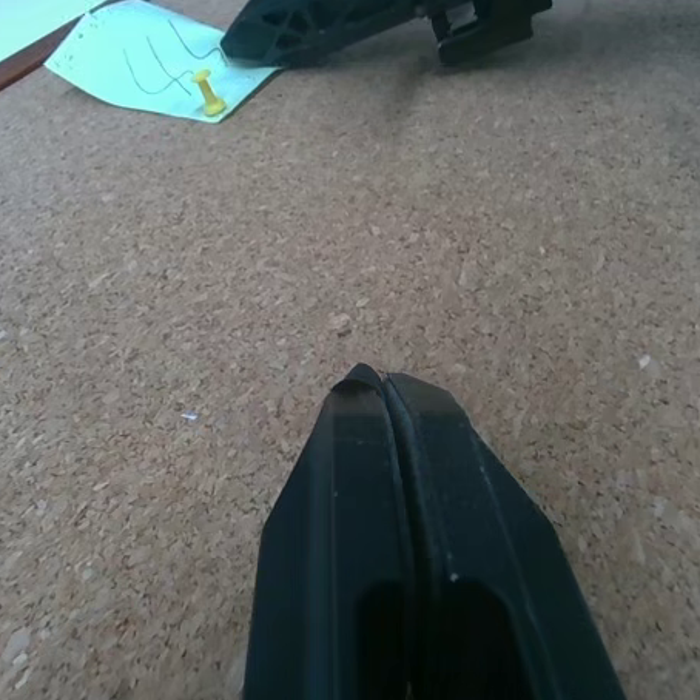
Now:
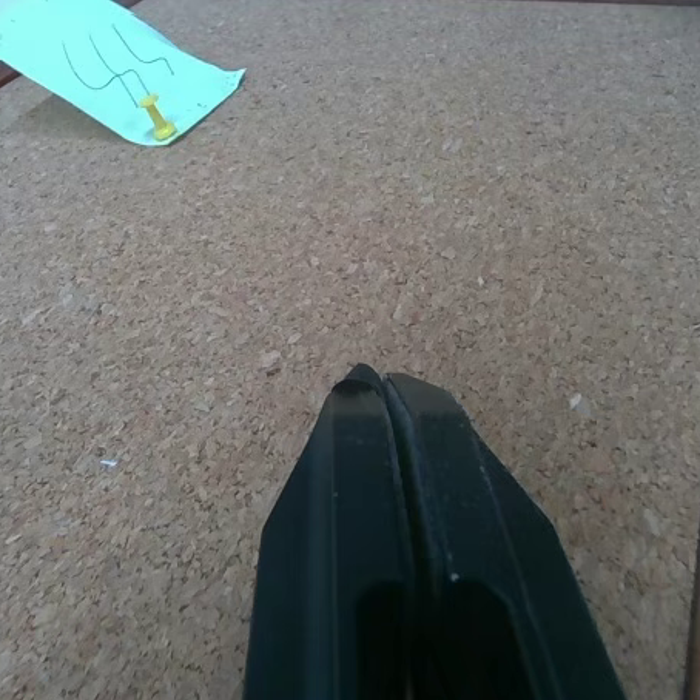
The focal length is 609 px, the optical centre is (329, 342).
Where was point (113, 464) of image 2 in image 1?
[193, 418]
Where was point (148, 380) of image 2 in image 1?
[220, 340]
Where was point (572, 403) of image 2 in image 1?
[642, 363]
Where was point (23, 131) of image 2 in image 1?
[72, 107]
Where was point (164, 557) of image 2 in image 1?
[251, 503]
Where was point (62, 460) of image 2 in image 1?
[142, 414]
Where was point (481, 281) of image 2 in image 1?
[543, 250]
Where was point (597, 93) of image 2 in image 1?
[644, 74]
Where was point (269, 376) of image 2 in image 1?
[340, 337]
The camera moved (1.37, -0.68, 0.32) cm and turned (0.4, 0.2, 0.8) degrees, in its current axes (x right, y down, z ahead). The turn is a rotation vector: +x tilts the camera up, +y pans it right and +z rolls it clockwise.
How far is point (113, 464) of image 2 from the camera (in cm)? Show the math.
In image 1: (193, 418)
Lens distortion: small
Without the rotation = (193, 418) rotated by (-0.4, -0.2, -0.8) degrees = (192, 424)
Disparity in x = 192 - 113 = 79 px
Pixels from centre = 192 - 329 = -137 px
Depth = (focal length × move right - pixels from centre × move ahead) / disparity = (609 × 1.37 - (-137) × 0.32) / 79 = (834.33 - (-43.84)) / 79 = 878.17 / 79 = 11.1 cm
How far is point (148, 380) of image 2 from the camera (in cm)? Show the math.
In image 1: (220, 340)
Lens distortion: small
Without the rotation = (220, 340) rotated by (-0.4, -0.2, -0.8) degrees = (218, 346)
Disparity in x = 218 - 148 = 70 px
Pixels from centre = 218 - 329 = -111 px
Depth = (focal length × move right - pixels from centre × move ahead) / disparity = (609 × 1.37 - (-111) × 0.32) / 70 = (834.33 - (-35.52)) / 70 = 869.85 / 70 = 12.4 cm
